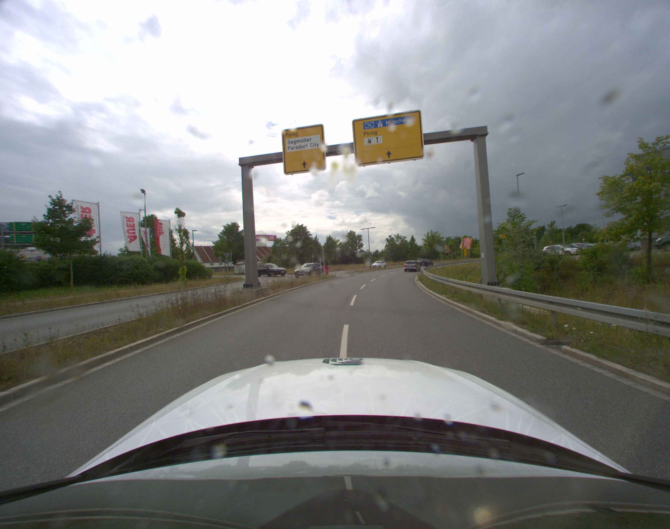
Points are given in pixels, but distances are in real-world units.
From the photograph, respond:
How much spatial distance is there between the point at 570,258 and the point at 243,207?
1731 centimetres

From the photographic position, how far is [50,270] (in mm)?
18008

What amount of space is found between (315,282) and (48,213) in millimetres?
18266

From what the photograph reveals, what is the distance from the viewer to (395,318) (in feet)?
23.1

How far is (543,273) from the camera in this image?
13926 millimetres

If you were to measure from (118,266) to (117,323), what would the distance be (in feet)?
60.5

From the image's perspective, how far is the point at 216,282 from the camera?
20.3 m

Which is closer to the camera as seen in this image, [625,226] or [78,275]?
[625,226]

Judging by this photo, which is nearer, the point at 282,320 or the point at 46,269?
the point at 282,320

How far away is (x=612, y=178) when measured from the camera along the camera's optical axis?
389 inches

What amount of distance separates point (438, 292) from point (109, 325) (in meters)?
12.1

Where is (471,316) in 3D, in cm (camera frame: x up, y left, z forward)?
(-153, -383, 730)

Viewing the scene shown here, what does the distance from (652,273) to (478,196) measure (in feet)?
23.7

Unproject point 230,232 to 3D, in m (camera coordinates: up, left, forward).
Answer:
(6.81, 25.00, 57.50)

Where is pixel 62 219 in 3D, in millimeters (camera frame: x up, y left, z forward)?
(2879, 18550, 16781)

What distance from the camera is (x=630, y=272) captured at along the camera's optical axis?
32.8ft

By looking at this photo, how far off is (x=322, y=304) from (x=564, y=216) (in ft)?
157

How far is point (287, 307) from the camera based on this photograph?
8.91m

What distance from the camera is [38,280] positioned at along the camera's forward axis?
678 inches

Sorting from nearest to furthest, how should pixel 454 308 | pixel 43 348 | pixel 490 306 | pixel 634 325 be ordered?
1. pixel 634 325
2. pixel 43 348
3. pixel 490 306
4. pixel 454 308

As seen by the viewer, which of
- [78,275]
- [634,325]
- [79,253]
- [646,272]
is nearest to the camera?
[634,325]

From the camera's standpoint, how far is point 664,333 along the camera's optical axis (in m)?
3.47

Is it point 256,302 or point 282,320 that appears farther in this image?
point 256,302
